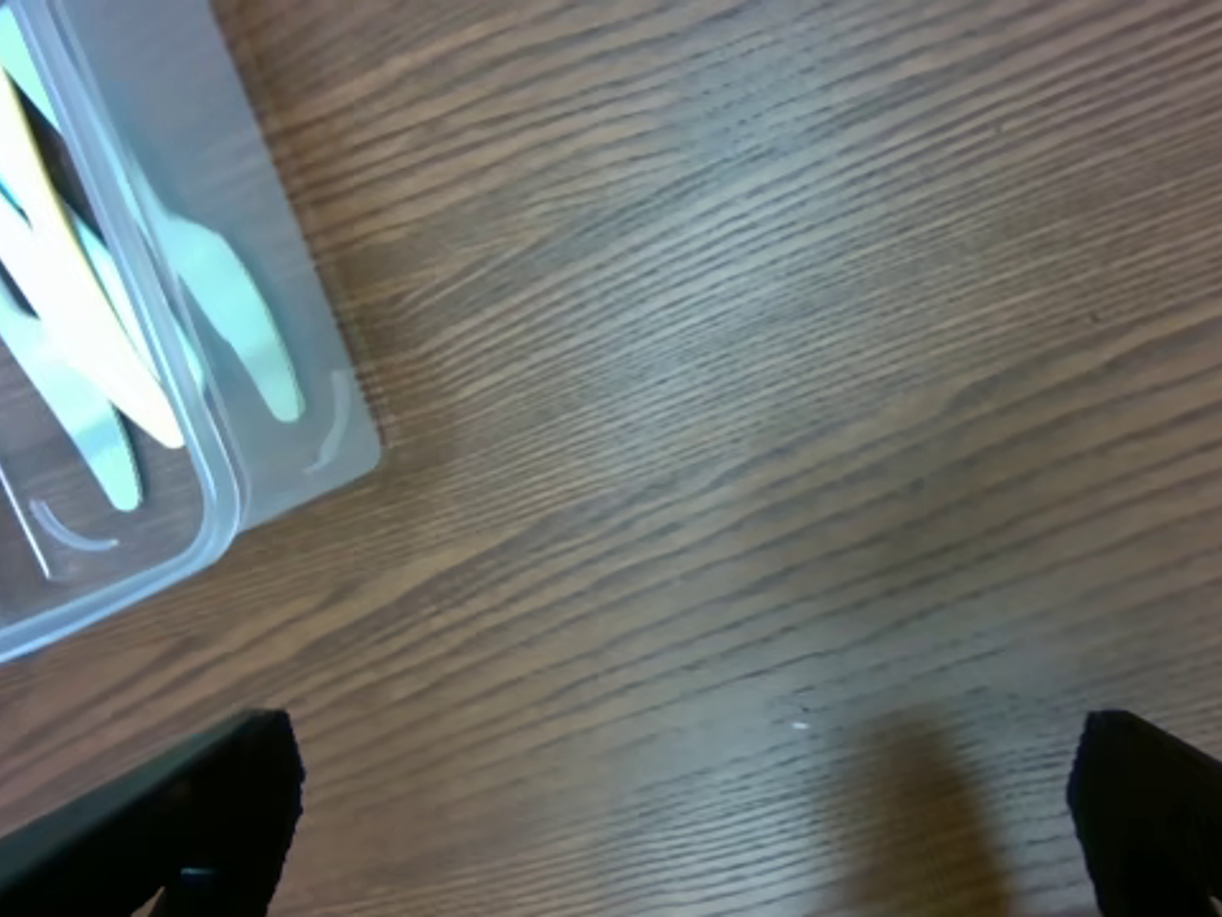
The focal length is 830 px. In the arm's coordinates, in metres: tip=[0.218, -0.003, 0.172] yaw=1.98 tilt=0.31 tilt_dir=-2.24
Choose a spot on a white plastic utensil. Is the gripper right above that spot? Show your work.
White plastic utensil: at (202, 255)
Spot straight below the gripper: (759, 476)
Offset right in the picture ≈ -0.203 m
Offset up in the picture ≈ 0.074 m
Picture right, in the arm's axes = (cos(yaw), sin(yaw)) = (cos(1.98), sin(1.98)) = (-0.398, 0.917)
Picture up, in the arm's axes = (-sin(yaw), cos(yaw)) = (-0.917, -0.398)
Move = offset right × picture right + offset up × picture up = -0.203 × (-0.398, 0.917) + 0.074 × (-0.917, -0.398) = (0.013, -0.216) m
New position = tip + move = (0.218, -0.003) + (0.013, -0.216) = (0.231, -0.219) m
Distance to move = √(0.013² + (-0.216)²) = 0.216 m
Lined up (within 0.02 m)? 0.216 ≥ 0.02, so no
